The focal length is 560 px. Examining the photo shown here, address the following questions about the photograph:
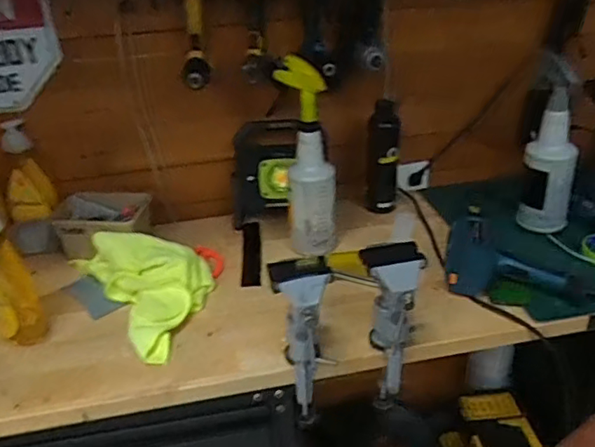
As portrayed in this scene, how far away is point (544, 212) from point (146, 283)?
692mm

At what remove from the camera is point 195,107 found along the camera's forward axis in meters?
1.063

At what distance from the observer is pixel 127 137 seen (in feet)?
3.535

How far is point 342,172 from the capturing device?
1162mm

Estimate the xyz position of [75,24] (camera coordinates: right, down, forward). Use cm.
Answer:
(-38.7, -34.6, 96.2)

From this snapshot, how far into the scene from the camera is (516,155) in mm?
1212

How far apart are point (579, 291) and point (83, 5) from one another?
0.928 meters

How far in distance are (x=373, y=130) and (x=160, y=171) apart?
0.426 meters

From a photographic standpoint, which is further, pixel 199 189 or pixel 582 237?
pixel 199 189

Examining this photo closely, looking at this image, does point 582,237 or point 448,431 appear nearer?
point 582,237

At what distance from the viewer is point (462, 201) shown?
3.617ft

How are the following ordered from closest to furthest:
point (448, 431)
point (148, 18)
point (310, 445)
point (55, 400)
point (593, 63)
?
point (55, 400) → point (148, 18) → point (593, 63) → point (310, 445) → point (448, 431)

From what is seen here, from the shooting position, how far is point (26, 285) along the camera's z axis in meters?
0.804

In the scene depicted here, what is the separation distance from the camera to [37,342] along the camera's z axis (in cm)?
81.3

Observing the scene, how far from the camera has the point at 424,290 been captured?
34.93 inches

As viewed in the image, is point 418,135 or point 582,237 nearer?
point 582,237

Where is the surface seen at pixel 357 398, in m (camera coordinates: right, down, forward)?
(0.137, 0.403, 1.290)

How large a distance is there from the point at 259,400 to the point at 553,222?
597 mm

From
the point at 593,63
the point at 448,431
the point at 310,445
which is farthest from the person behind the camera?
the point at 448,431

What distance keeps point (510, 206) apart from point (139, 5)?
77.3 cm

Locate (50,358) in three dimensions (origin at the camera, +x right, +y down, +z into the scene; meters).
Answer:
(-0.352, 0.192, 0.789)

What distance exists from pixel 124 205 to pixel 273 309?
0.353 m

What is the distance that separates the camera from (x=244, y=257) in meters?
1.032
